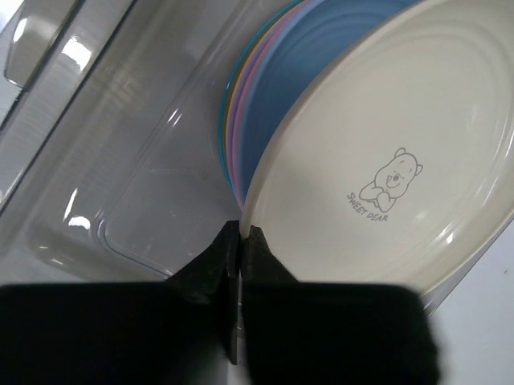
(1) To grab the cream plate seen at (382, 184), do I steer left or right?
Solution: It's right for the cream plate seen at (382, 184).
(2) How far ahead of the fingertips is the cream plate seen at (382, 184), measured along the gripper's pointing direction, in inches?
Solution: 1.5 in ahead.
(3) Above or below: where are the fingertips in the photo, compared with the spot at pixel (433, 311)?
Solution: The fingertips appear above the spot at pixel (433, 311) in the photo.
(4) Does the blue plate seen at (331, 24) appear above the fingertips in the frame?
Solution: Yes.
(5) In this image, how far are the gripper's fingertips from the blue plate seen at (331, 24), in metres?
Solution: 0.154 m in a straight line.
